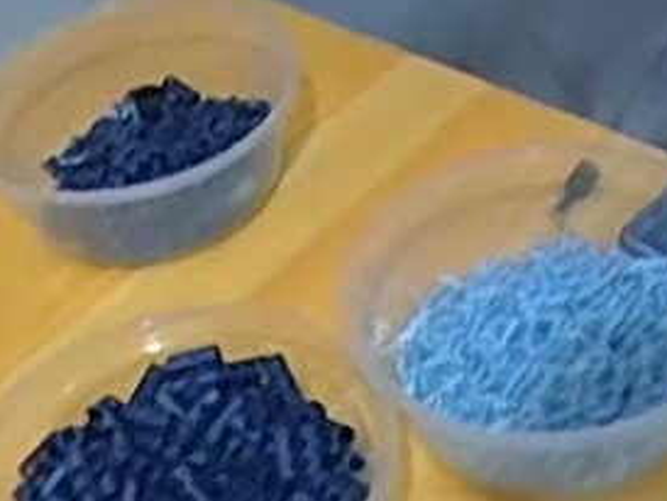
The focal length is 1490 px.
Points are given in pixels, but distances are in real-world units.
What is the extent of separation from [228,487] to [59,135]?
26.4cm

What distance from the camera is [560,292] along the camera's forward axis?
1.838 ft

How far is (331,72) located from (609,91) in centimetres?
52.6

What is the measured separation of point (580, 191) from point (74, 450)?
0.245m

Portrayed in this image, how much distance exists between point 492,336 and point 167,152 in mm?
191

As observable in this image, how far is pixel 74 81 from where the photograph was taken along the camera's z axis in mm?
704

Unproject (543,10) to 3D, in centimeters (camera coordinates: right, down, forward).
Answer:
(16.0, -18.2, 112.3)

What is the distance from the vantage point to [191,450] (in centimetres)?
49.8

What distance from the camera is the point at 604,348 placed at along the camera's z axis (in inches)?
21.19

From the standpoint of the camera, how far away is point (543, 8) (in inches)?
44.19

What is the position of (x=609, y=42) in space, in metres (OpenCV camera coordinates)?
(0.219, -0.165, 1.170)

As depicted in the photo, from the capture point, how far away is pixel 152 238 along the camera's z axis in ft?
2.036

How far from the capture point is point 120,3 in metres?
0.719

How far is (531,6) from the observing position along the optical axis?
3.644 ft

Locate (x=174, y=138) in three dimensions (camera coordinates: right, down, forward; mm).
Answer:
(-71, -51, 676)

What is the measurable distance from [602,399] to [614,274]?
0.191 feet

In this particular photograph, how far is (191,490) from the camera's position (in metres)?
0.490
